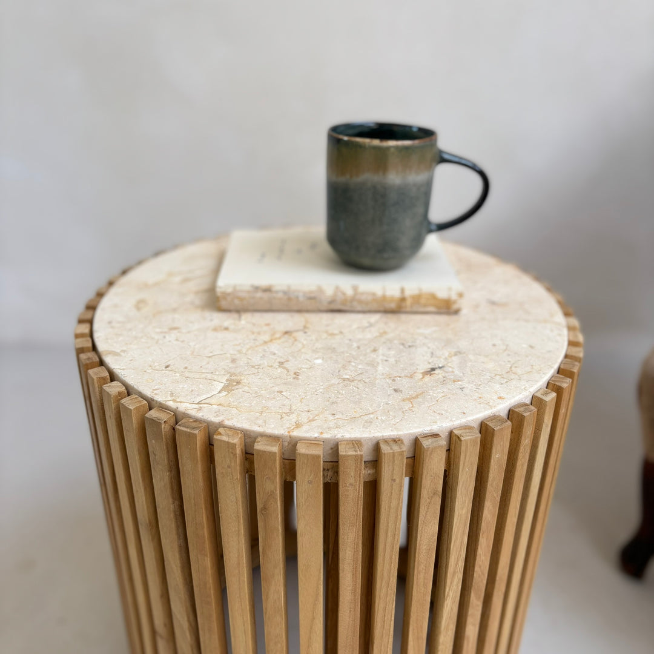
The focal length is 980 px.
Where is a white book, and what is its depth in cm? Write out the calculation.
Position in the image: (327, 278)
Edges: (220, 270), (461, 287)
Apparent size = √((461 − 220)² + (287 − 270)²) = 242 px
Physical size ≈ 18.7 cm
Depth = focal length × physical size ÷ apparent size = 980 × 18.7 ÷ 242 = 75.7 cm
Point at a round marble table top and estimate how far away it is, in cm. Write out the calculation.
Position in the image: (328, 355)
Edges: (96, 345), (561, 358)
Apparent size = √((561 − 96)² + (358 − 345)²) = 465 px
Physical size ≈ 32.6 cm
Depth = focal length × physical size ÷ apparent size = 980 × 32.6 ÷ 465 = 68.7 cm
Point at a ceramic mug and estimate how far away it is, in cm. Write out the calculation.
Position in the image: (384, 191)
Edges: (366, 267), (400, 125)
Apparent size = √((400 − 366)² + (267 − 125)²) = 146 px
Physical size ≈ 11.0 cm
Depth = focal length × physical size ÷ apparent size = 980 × 11.0 ÷ 146 = 73.8 cm
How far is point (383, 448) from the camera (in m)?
0.594
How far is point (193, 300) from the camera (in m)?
0.769
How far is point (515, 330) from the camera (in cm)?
73.0
